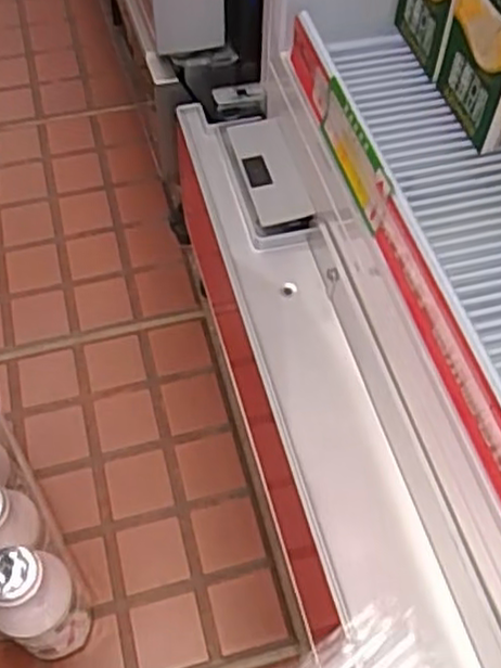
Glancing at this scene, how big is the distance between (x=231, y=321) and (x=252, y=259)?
19.1 cm

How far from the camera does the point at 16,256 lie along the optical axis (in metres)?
0.751

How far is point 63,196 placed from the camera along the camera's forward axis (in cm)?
77.5

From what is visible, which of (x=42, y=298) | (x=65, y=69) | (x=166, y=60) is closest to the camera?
(x=166, y=60)

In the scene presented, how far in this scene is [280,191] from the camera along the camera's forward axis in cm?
52.0

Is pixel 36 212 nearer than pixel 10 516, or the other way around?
pixel 10 516

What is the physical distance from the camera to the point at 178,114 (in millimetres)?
564

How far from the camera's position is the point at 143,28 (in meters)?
0.575

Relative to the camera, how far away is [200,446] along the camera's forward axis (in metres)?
0.639

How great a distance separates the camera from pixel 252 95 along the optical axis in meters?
0.558

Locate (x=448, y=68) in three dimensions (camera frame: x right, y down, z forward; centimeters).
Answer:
(11.8, -15.9, 44.1)

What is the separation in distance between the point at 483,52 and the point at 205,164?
22.3 cm

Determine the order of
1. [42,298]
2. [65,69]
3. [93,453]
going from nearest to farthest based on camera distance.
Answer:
[93,453]
[42,298]
[65,69]

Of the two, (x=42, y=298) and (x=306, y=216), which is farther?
(x=42, y=298)

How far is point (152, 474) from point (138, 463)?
0.052 ft

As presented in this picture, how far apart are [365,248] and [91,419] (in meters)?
0.289

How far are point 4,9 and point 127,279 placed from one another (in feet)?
1.502

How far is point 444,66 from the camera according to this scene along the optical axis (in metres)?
0.441

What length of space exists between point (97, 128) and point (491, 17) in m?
0.553

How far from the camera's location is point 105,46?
2.877 feet

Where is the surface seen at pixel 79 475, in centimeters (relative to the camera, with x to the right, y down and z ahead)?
(-14.0, 11.6, 62.9)

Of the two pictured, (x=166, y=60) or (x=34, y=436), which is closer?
(x=166, y=60)

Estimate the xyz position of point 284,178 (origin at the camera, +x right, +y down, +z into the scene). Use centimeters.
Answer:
(2.4, -11.1, 53.0)
